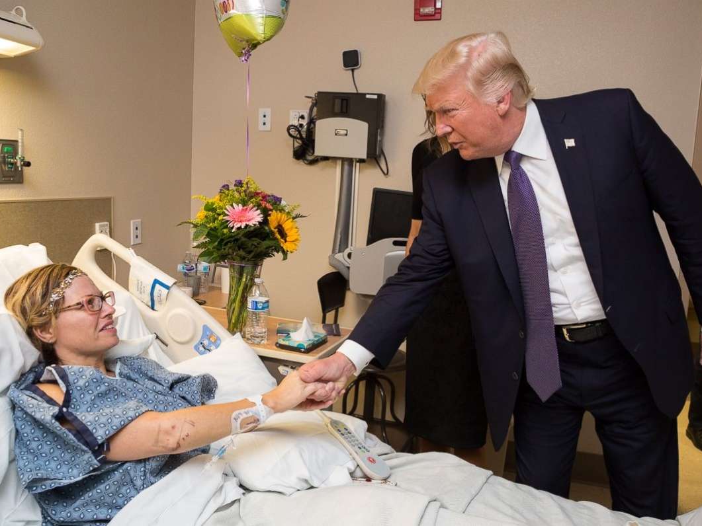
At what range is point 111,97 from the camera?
115 inches

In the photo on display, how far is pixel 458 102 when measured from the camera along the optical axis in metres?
1.54

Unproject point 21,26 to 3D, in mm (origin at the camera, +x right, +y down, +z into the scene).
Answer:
(-1072, -769, 2069)

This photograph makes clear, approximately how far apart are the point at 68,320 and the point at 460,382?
1.53m

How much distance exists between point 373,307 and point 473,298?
275mm

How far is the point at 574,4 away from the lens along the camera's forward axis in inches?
121

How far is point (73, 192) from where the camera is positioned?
8.98 ft

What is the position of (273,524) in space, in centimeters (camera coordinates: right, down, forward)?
(-16, 54, 132)

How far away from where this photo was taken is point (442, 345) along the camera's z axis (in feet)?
8.30

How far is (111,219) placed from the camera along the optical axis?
2.97m

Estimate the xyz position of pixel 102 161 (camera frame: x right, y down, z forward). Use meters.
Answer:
(-1.13, -0.46, 2.90)

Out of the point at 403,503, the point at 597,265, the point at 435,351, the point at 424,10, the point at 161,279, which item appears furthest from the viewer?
the point at 424,10

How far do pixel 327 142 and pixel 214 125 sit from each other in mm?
760

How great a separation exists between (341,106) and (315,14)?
1.79 feet

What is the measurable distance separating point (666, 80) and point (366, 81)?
4.71 ft

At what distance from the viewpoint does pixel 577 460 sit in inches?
128

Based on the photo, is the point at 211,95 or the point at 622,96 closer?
the point at 622,96

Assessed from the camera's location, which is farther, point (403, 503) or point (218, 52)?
point (218, 52)

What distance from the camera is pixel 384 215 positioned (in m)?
3.36

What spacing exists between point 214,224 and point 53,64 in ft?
3.36

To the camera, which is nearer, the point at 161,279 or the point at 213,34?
the point at 161,279

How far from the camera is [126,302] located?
204 centimetres

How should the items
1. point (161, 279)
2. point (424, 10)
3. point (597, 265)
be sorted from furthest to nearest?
point (424, 10)
point (161, 279)
point (597, 265)
